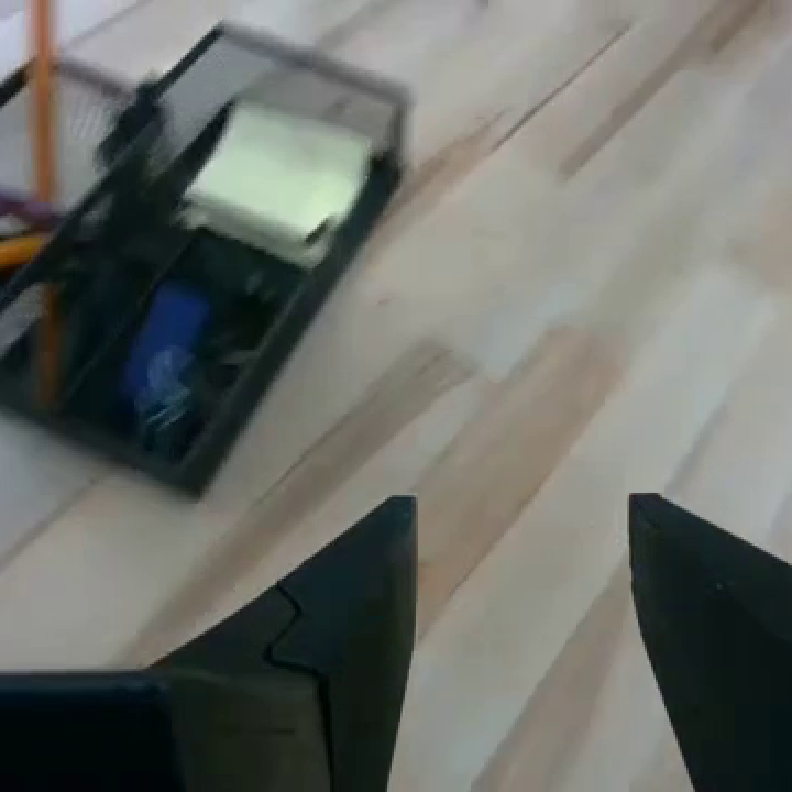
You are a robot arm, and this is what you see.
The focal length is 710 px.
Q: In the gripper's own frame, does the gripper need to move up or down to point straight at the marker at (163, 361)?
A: Down.
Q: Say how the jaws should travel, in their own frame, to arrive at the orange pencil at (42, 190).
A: Left 160 millimetres, up 40 millimetres, forward 166 millimetres.
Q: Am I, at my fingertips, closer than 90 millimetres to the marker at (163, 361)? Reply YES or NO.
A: NO.
